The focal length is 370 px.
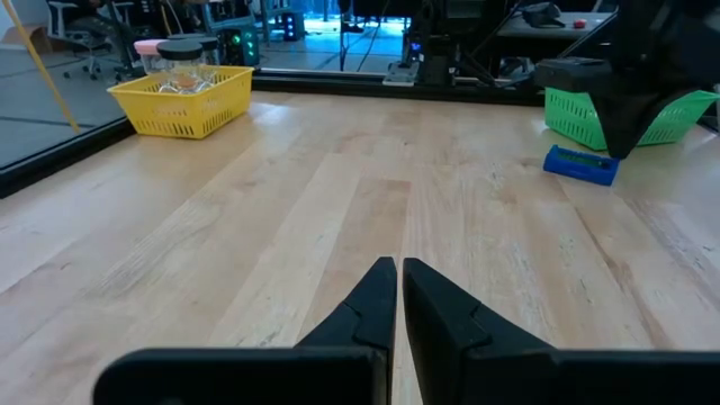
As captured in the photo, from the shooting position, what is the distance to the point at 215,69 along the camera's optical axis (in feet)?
1.61

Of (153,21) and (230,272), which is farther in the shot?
(153,21)

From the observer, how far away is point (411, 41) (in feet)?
1.90

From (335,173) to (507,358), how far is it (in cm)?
32.3

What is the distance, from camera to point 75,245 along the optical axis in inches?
10.23

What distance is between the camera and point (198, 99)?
40.5 cm

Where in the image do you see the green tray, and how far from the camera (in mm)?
(585,118), 407 mm

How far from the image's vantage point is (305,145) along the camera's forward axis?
0.42 meters

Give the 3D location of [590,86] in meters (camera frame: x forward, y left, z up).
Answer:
(0.285, -0.180, 0.096)

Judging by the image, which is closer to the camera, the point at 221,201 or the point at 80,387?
the point at 80,387

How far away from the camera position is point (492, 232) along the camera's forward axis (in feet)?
0.91

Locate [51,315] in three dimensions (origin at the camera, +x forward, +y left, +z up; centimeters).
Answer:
(20.6, 17.8, -6.2)

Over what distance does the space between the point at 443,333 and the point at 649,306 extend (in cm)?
21.4

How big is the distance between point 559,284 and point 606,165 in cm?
18.0

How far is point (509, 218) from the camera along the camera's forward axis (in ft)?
0.96

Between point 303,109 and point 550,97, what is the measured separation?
0.33 meters

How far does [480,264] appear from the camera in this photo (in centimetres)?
24.6

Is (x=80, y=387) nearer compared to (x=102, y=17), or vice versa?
(x=80, y=387)
